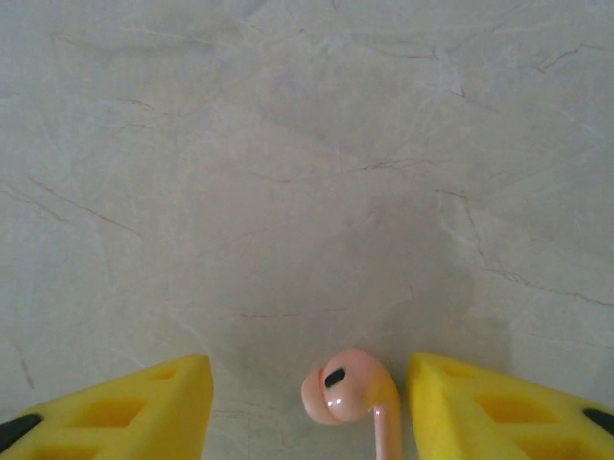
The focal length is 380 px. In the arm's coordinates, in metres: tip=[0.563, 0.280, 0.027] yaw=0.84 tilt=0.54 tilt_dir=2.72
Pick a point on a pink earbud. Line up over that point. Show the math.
Pink earbud: at (346, 388)
Going straight down, the gripper lands at: (312, 367)
Error right in the image ≈ 0.009 m
Error up in the image ≈ -0.003 m
Image right, in the arm's axes = (cos(yaw), sin(yaw)) = (cos(0.84), sin(0.84)) = (0.667, 0.745)
Image up, in the arm's axes = (-sin(yaw), cos(yaw)) = (-0.745, 0.667)
Move = error right * image right + error up * image up = 0.009 * (0.667, 0.745) + (-0.003) * (-0.745, 0.667) = (0.008, 0.005) m
Target = tip + move = (0.563, 0.280) + (0.008, 0.005) = (0.571, 0.285) m
Length of the move = sqrt(0.008^2 + 0.005^2) = 0.009 m
Already lined up (within 0.02 m)? 0.009 < 0.02, so yes
